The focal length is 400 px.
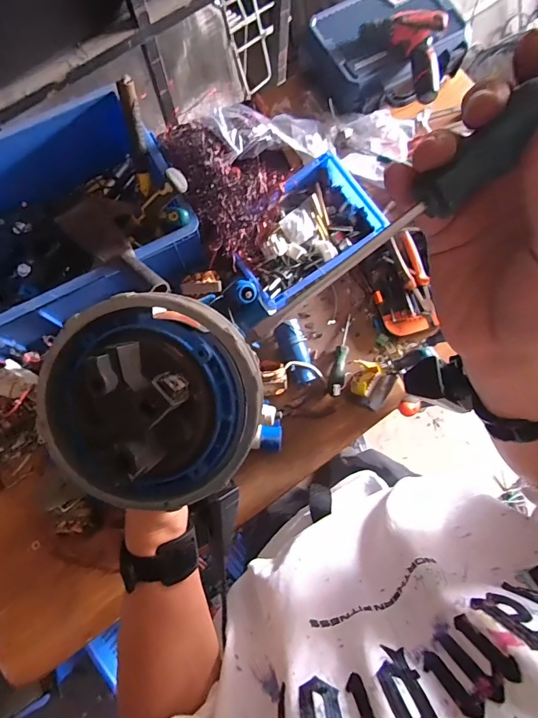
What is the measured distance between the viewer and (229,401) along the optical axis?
0.20 metres

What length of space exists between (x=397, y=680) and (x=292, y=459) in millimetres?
620

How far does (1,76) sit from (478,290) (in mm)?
956

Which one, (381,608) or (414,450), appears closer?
(381,608)

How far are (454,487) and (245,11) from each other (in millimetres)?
1740

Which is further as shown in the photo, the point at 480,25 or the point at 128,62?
the point at 480,25

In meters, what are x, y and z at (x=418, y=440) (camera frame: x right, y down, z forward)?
(0.566, 0.311, 1.512)

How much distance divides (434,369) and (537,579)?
178 mm

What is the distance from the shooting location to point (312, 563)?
402mm

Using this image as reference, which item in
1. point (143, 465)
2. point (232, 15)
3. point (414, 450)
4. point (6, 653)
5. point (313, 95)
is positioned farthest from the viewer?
point (414, 450)

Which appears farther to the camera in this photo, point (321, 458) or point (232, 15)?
point (232, 15)

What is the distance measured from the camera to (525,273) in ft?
0.58

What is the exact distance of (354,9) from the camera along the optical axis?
3.103 ft

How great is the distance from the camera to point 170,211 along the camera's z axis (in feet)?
2.34

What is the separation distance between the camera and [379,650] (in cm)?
27.8

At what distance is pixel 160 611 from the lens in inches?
11.91

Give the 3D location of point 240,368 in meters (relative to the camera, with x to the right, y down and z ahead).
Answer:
(-0.014, 0.005, 0.197)

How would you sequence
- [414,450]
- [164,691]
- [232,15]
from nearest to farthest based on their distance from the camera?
[164,691] < [232,15] < [414,450]

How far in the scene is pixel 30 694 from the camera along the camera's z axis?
100.2cm

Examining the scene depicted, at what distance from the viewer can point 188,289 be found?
803 mm

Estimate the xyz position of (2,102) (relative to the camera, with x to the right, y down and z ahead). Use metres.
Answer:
(-0.514, -0.496, 0.769)

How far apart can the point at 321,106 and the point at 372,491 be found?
0.89m

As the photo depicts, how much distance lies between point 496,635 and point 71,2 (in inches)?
43.39
